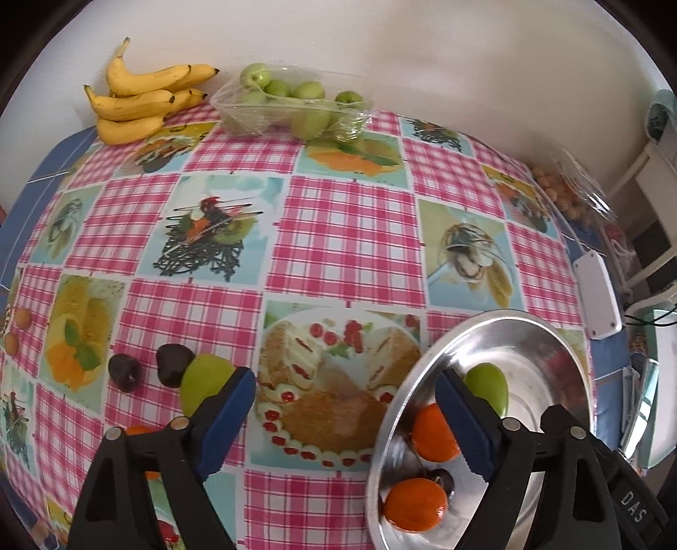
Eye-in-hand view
distance between point [357, 297] and point [274, 208] (millimetres): 108
3D distance between point [180, 154] and point [304, 416] (millimetres): 310
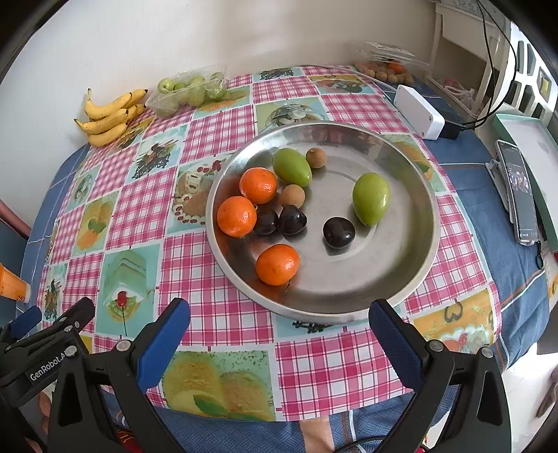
distance between the white box at [418, 111] and point [318, 197] (millimetres): 243
3D distance between point [328, 412] and the round metal tray at [401, 278] (millimetres): 133
